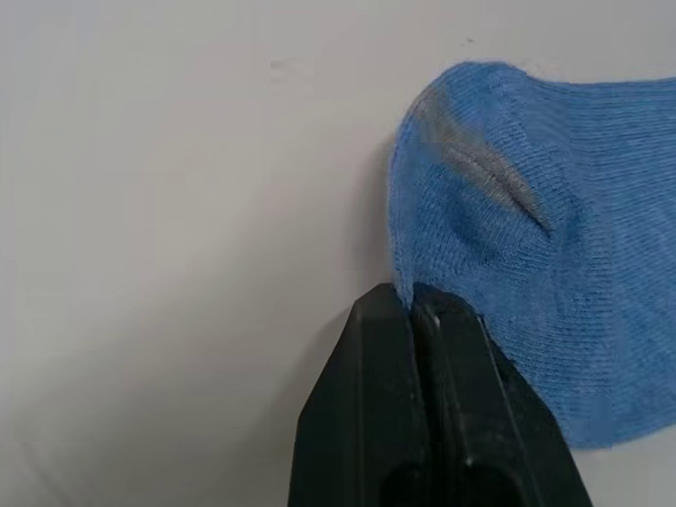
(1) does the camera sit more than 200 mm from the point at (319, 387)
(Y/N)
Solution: N.
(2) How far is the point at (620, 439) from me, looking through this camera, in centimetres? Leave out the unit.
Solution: 10.4
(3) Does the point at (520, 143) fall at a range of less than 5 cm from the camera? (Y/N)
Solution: N.
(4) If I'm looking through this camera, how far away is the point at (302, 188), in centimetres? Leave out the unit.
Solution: 10.7
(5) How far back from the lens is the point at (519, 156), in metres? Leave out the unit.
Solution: 0.102
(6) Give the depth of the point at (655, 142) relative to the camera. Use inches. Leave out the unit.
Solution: 4.7
